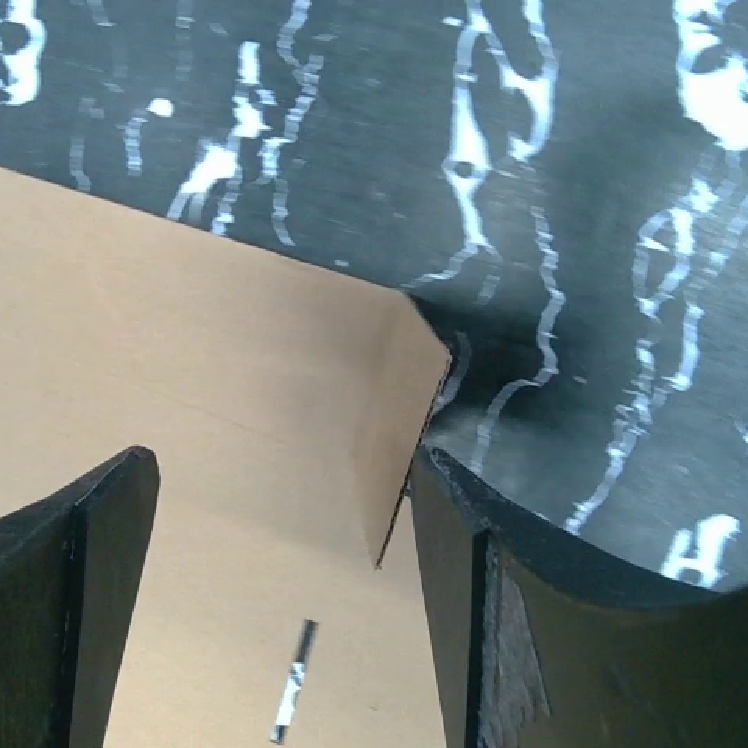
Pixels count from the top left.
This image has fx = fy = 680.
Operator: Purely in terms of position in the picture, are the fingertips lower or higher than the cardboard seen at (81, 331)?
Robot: lower
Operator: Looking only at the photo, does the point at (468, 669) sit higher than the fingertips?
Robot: no
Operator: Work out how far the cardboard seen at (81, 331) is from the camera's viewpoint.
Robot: 24.3 centimeters
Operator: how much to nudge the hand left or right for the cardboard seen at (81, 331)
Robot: 7.5 centimeters to the left
